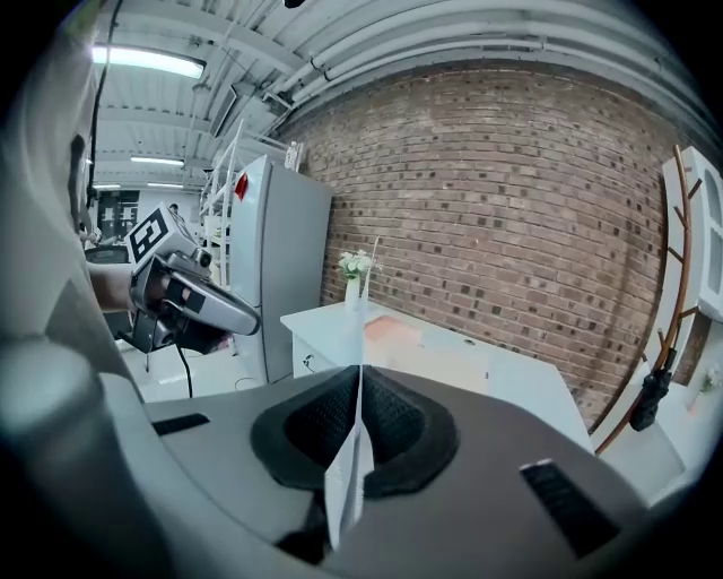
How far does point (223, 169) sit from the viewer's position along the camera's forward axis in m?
1.422

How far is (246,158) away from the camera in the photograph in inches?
46.28

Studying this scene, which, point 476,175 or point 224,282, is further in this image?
point 224,282

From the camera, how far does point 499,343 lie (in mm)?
709

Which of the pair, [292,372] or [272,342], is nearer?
[272,342]

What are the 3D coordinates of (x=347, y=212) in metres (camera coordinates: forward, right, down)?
(1.215, -0.111, -0.537)

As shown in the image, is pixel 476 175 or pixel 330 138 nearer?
pixel 476 175

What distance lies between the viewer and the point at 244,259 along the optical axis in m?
0.927

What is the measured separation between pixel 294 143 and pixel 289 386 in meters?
1.348

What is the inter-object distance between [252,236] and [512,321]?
143.6cm

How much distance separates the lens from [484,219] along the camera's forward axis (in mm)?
715

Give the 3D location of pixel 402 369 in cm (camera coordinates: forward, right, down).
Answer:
(50.3, 12.9, 27.2)

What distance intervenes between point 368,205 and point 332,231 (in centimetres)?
37.4

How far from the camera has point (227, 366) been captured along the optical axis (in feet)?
3.689

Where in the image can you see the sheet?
[349,481]

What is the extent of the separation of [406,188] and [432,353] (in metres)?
0.910

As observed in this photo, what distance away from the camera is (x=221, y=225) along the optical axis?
1057 millimetres

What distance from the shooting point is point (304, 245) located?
3.645ft
